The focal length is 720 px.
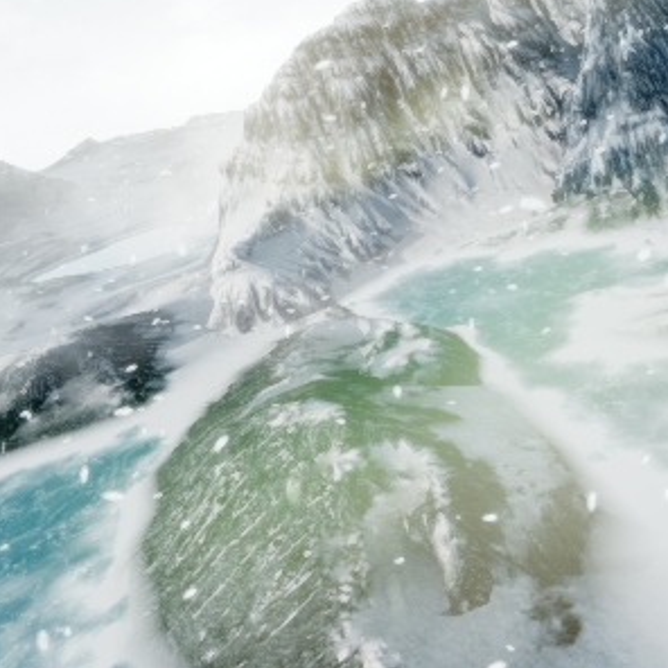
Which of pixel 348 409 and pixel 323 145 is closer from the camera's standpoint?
pixel 348 409

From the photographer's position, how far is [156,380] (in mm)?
11669

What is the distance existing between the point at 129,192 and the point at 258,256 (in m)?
27.0

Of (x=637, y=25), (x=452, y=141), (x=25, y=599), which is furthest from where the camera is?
(x=452, y=141)

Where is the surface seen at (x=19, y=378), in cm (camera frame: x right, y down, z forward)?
(-504, 57, 1243)

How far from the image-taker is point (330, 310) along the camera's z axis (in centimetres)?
1199

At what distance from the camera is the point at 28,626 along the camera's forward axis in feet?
25.0

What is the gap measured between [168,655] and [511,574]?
271cm

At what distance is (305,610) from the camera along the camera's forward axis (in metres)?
5.57

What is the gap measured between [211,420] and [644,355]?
519cm

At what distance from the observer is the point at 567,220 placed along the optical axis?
12336mm

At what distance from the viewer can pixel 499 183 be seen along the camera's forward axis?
14565 millimetres

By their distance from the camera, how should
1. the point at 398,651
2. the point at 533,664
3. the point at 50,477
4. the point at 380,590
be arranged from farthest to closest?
1. the point at 50,477
2. the point at 380,590
3. the point at 398,651
4. the point at 533,664

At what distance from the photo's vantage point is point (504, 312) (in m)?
10.7

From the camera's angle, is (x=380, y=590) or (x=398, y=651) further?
(x=380, y=590)

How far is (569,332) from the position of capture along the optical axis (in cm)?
903

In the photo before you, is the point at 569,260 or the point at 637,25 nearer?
the point at 569,260

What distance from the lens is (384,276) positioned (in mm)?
13138

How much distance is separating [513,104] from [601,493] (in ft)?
37.7

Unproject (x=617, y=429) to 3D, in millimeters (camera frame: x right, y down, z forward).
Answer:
(2751, 876, 7066)

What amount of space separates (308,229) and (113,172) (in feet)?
109

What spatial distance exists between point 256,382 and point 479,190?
7242mm

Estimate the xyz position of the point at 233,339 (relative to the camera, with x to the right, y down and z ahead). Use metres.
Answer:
(-1.65, -0.01, 12.53)
